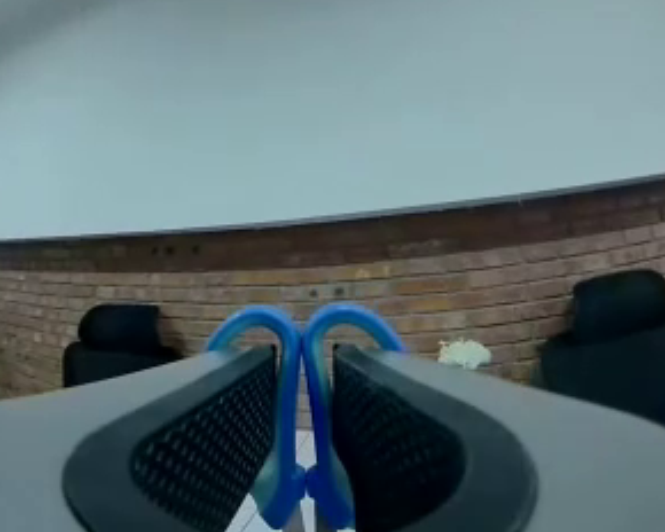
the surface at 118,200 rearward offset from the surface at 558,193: 0.25 m.
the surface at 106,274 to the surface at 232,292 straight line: 0.61 m.
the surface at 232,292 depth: 1.19 m.
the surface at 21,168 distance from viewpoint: 1.33 m.
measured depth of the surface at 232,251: 1.20 m.
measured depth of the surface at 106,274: 1.31 m.
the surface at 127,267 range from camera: 1.29 m.
